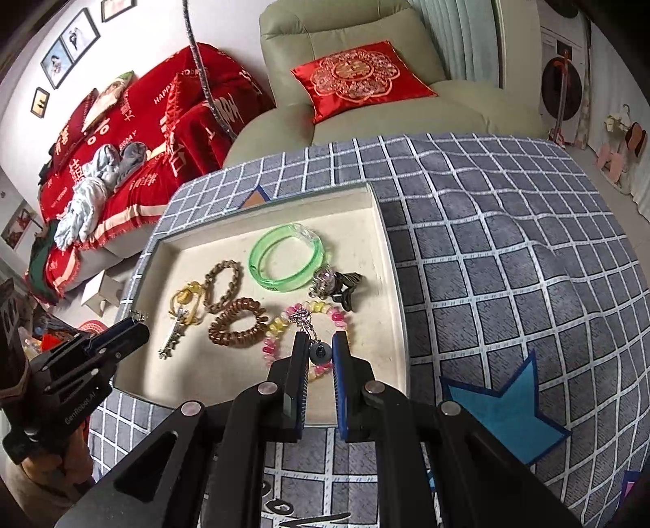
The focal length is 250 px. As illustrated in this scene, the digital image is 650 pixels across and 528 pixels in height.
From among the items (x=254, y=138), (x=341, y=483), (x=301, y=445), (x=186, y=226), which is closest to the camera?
(x=341, y=483)

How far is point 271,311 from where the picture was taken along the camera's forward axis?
218mm

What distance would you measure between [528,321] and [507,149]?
0.28 metres

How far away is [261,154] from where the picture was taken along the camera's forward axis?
1.832 ft

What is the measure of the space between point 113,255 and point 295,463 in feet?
5.18

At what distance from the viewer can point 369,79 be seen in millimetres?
602

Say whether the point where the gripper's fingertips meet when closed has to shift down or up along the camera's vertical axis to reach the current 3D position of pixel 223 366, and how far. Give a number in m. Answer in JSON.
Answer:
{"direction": "down", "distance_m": 0.042}

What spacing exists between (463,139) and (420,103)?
1.328ft

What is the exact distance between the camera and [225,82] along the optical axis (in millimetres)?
931

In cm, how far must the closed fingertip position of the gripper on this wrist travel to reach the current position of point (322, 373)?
6.0

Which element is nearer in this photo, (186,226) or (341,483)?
(341,483)

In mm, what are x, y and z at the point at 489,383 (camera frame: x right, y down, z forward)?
(124, 77, 138)

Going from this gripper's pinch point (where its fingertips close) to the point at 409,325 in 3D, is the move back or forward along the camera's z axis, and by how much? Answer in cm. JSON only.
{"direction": "forward", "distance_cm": 5.3}

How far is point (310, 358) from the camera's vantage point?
12.4 cm

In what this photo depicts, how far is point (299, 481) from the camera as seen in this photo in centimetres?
13.7

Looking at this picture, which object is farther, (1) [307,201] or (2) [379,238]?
(1) [307,201]

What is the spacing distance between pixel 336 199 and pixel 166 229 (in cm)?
29.5

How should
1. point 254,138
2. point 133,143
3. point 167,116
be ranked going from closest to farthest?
point 254,138 → point 167,116 → point 133,143

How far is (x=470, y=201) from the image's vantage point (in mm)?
223

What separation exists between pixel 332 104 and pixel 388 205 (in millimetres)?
600

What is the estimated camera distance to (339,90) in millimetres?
624

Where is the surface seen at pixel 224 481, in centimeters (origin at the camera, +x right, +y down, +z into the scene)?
(-2.1, 4.7, 4.0)

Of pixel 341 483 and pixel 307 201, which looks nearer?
pixel 341 483

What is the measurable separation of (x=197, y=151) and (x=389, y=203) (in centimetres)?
75.1

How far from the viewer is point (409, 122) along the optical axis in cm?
51.6

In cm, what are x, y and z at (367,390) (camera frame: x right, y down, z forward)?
(1.7, 3.8, 7.8)

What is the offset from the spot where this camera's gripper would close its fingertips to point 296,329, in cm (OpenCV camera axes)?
(-1.9, 0.6, 7.3)
